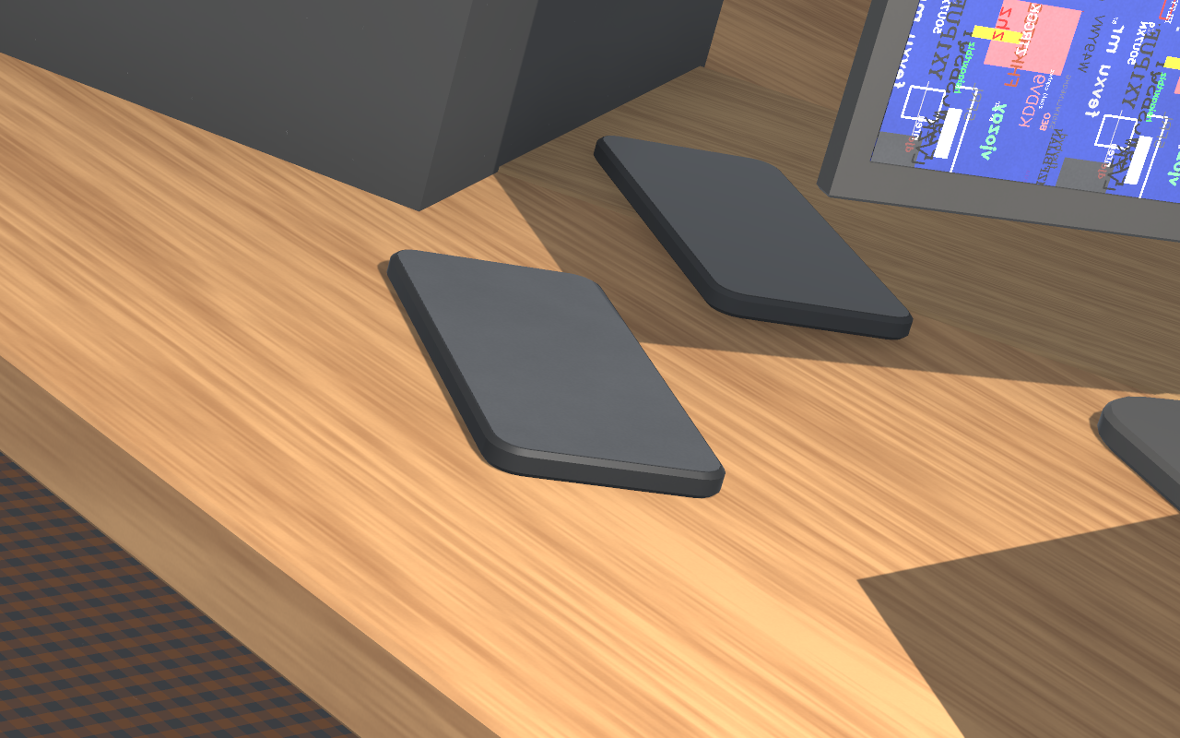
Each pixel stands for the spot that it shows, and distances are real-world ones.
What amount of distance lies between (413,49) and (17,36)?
0.488 feet

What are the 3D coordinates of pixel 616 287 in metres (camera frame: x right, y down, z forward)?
(0.009, -0.027, 0.973)

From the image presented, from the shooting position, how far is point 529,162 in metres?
1.067

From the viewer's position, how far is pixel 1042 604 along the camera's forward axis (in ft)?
2.693

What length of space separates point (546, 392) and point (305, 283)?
0.097m

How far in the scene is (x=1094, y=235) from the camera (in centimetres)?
117.1

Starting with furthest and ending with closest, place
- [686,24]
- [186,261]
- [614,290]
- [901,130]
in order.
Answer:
[686,24] → [614,290] → [186,261] → [901,130]

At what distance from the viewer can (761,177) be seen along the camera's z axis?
1.096m

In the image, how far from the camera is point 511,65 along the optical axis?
3.365 feet

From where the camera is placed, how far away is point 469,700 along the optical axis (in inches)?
26.89

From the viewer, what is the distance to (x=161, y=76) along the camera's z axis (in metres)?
1.013

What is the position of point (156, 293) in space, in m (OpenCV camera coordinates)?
(-0.125, -0.022, 0.863)

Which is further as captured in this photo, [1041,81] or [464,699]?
[1041,81]

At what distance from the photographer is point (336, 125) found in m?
0.994

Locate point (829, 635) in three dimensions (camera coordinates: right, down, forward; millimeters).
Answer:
(61, 68, 766)

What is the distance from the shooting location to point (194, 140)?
99.9 cm

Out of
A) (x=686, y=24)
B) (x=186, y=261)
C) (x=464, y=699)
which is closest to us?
(x=464, y=699)

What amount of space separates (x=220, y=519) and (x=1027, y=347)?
374 mm

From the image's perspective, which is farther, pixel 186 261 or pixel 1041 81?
pixel 186 261

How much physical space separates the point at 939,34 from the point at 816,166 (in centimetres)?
37.4

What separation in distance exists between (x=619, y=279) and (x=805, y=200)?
12.6 centimetres

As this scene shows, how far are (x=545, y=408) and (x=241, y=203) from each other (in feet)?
0.544

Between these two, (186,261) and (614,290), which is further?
(614,290)
